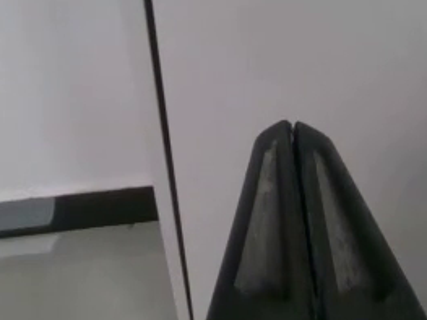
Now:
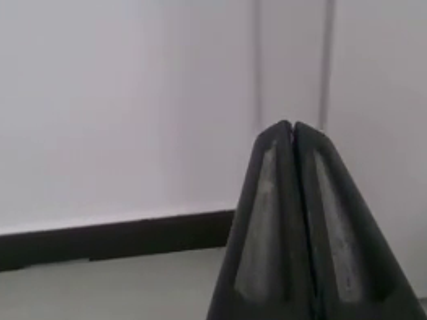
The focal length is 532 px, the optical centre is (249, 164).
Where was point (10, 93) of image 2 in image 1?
out of view
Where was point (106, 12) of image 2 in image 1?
out of view
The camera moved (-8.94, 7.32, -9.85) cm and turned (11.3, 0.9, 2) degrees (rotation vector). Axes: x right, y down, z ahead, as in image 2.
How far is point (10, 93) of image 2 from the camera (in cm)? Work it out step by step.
In image 1: out of view, so can't triangulate
Depth ≈ 47.9 cm
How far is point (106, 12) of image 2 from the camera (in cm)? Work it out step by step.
In image 1: out of view, so can't triangulate
Depth ≈ 45.4 cm
